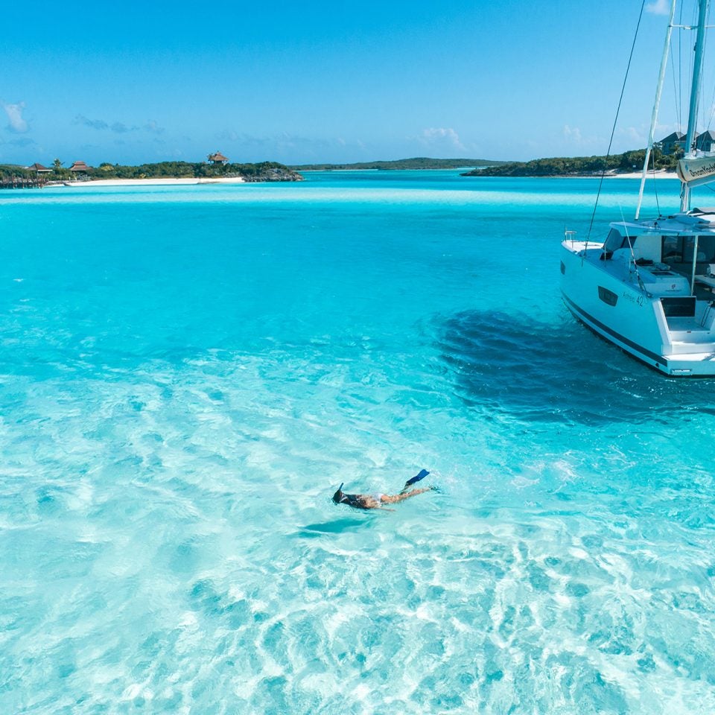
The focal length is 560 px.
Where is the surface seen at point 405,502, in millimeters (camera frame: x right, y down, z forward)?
(720, 2170, 8445)

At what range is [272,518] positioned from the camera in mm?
8164

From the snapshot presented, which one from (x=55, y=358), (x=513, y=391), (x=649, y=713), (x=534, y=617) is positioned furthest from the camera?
(x=55, y=358)

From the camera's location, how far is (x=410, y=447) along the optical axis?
1010 cm

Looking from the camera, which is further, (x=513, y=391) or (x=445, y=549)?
(x=513, y=391)

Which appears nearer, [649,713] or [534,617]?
[649,713]

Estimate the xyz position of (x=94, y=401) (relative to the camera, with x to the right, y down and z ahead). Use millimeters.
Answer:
(-5638, 936, 12109)

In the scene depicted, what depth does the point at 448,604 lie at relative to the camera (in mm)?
6504

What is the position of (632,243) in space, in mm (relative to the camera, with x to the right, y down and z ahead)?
(7241, -3008, 14836)

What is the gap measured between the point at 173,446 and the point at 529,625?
6698 millimetres

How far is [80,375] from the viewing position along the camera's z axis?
13.8 m

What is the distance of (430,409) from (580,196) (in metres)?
74.5

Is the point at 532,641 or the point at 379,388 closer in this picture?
the point at 532,641

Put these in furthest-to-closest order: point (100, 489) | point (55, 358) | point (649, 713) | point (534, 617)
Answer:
point (55, 358) → point (100, 489) → point (534, 617) → point (649, 713)

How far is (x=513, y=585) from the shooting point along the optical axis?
6770mm

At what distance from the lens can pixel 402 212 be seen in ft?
189

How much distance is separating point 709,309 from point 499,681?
9.78m

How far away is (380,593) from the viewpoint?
669 centimetres

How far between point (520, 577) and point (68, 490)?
22.4ft

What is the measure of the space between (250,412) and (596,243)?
12.8 meters

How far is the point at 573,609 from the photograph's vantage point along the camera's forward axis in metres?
6.40

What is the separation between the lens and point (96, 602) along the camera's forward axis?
6.63m

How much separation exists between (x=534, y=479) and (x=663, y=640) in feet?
10.9
